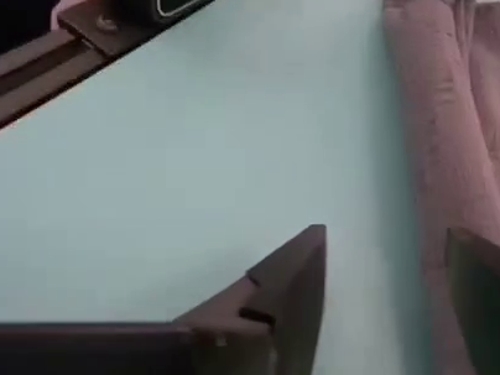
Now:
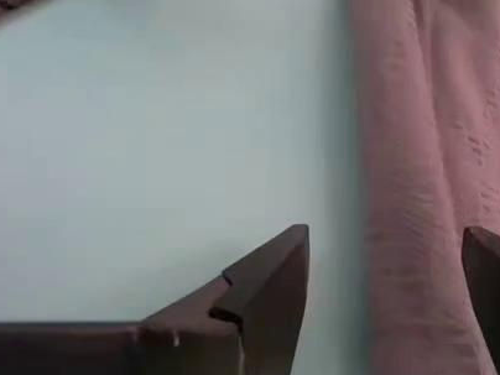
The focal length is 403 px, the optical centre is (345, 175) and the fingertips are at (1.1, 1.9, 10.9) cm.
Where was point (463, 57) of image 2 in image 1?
[498, 91]
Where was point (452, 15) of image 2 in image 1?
[484, 52]
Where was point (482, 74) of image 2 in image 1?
out of view
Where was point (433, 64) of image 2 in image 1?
[474, 98]
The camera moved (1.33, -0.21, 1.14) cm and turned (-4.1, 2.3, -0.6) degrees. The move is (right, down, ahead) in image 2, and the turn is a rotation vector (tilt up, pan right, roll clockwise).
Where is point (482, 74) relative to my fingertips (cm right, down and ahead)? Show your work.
Same point in image 1: out of view, so can't triangulate
Depth ≈ 21.9 cm
Right of the camera = (x − centre x) × depth / focal length = (482 − 345) × 21.9 / 403 = 7.4 cm
Down from the camera = (y − centre y) × depth / focal length = (74 − 175) × 21.9 / 403 = -5.5 cm
From the fingertips = (right, down, depth) − fingertips = (7.4, -5.5, 21.9) − (1.1, 1.9, 10.9) = (6.3, -7.4, 11.0) cm
Between the fingers? no
